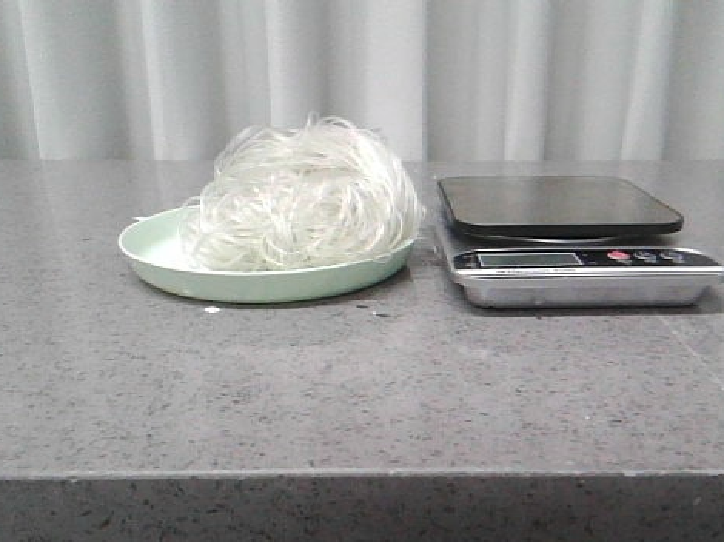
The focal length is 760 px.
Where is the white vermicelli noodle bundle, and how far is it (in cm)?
(319, 191), 41.4 cm
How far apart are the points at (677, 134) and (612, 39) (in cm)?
13.9
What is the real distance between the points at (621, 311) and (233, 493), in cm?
23.2
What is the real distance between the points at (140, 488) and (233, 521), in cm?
3.3
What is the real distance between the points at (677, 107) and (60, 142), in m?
0.711
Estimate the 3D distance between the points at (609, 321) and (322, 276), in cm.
15.2
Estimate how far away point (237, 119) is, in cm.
91.3
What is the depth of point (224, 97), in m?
0.899
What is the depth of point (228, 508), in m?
0.263
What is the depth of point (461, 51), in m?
0.883
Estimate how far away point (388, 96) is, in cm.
82.6
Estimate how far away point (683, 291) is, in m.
0.389
